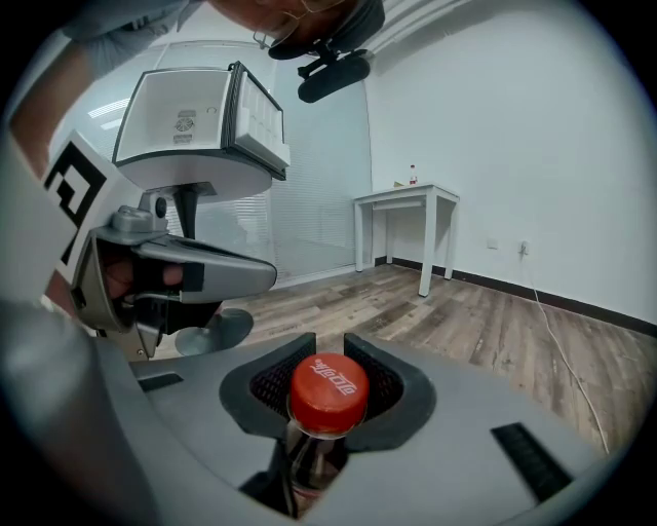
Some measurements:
Out of point (397,311) and point (436,269), which one is the farther away?
point (436,269)
Out of point (437,283) and point (406,220), which one is the farther away?
point (406,220)
What's the camera depth reading for point (426,177)? (in feet)
4.1 feet
What's the 3D distance point (406,220) to point (376,283)? (in feet)
2.7 feet
Camera distance of point (429,126)? (in feet)
3.5 feet
how far point (429,126) from point (397,311)
(in feet)
5.5 feet
Report the depth value at point (376,283). (in feet)
4.1 feet
